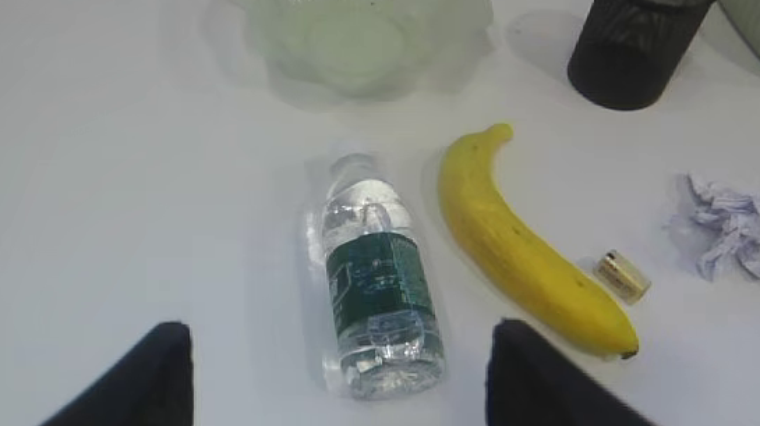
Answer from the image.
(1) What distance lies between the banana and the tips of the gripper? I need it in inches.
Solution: 13.0 inches, roughly.
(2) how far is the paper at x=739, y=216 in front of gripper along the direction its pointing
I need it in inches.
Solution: Estimated 12.1 inches.
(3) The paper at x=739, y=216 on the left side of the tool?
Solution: no
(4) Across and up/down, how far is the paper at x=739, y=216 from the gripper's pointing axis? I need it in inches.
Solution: It's 10.2 inches to the right and 4.0 inches down in the gripper's frame.
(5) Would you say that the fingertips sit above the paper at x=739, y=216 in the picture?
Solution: No.
